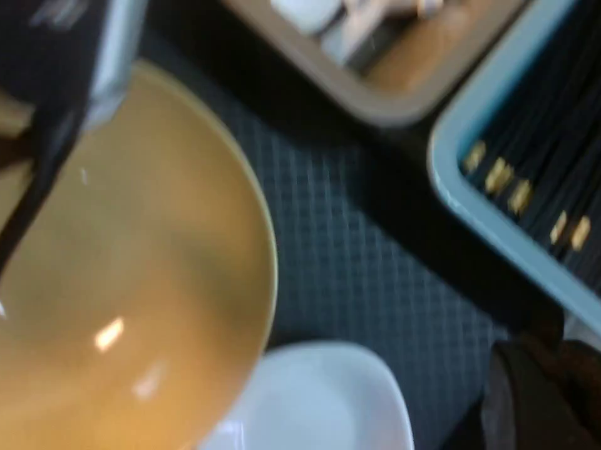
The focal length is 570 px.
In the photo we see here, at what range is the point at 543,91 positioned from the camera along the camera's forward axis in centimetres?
39.2

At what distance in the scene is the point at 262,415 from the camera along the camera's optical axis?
0.343m

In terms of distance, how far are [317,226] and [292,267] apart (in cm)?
3.0

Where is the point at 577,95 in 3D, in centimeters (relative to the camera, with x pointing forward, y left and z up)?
(39.5, -19.6, 9.2)

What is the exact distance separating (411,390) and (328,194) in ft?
0.457

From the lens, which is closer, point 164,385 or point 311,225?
point 164,385

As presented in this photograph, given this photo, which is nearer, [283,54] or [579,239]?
[283,54]

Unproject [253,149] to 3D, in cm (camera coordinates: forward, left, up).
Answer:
(35.3, 2.9, 4.6)

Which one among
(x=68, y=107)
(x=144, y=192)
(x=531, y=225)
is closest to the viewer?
(x=68, y=107)

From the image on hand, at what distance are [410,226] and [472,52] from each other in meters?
0.120

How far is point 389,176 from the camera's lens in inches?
14.35

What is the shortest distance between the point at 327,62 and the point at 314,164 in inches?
3.74

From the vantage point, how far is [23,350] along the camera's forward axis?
1.059ft

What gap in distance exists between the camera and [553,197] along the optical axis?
1.279 ft

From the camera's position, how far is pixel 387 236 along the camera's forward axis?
36.5 cm

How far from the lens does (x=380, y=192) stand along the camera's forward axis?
36.4cm

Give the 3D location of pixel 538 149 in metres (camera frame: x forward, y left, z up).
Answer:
(0.389, -0.166, 0.053)

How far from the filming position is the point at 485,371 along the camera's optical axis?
14.76 inches

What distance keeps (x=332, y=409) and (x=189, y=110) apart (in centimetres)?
20.0

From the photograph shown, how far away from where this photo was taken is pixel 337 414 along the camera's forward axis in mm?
352

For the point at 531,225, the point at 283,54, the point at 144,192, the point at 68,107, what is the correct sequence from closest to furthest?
the point at 68,107 → the point at 283,54 → the point at 144,192 → the point at 531,225

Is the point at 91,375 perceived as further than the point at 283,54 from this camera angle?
Yes

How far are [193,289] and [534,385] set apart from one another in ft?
0.779
